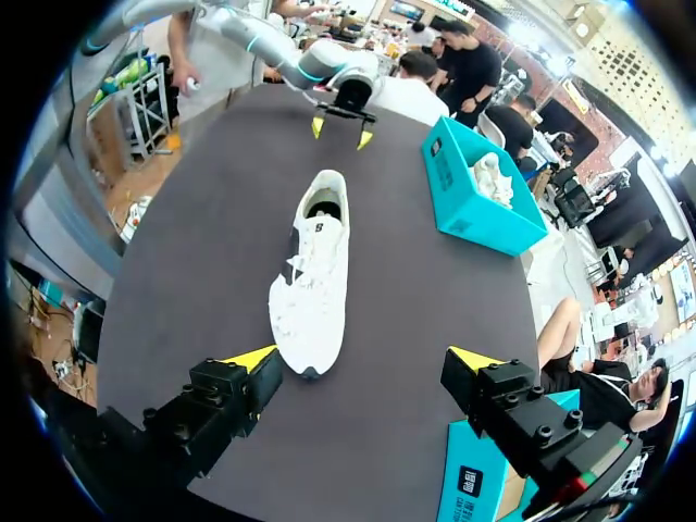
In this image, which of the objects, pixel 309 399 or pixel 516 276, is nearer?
pixel 309 399

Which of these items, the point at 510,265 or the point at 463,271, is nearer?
the point at 463,271

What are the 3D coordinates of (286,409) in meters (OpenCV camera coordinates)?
(-0.108, 0.199, 0.264)

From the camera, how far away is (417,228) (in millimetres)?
487

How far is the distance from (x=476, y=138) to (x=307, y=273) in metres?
0.705

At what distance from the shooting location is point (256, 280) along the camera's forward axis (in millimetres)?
332

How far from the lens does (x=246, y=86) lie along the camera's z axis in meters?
0.654

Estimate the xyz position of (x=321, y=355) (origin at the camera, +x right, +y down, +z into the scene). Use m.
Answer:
(-0.052, 0.107, 0.263)

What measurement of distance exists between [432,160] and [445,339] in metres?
0.480

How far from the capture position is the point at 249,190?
39.6 cm

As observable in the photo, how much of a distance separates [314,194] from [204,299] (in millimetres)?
239

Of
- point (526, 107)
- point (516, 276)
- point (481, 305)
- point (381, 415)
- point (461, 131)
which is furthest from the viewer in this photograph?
point (526, 107)

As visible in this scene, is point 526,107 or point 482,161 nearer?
point 482,161

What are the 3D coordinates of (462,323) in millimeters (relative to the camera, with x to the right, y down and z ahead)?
(198, 112, 418)

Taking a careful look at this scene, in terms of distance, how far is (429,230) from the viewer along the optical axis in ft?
1.636

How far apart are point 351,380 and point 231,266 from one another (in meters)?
0.258

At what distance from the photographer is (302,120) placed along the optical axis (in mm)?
553

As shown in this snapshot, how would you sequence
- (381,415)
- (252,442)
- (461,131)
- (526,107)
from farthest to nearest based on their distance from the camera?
(526,107) > (461,131) > (381,415) > (252,442)

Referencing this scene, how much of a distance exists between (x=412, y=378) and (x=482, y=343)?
0.183m

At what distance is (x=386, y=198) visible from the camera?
19.65 inches

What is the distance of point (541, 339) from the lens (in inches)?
26.89

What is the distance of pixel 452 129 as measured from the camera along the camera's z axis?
0.596 metres

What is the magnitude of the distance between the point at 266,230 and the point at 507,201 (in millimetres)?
601
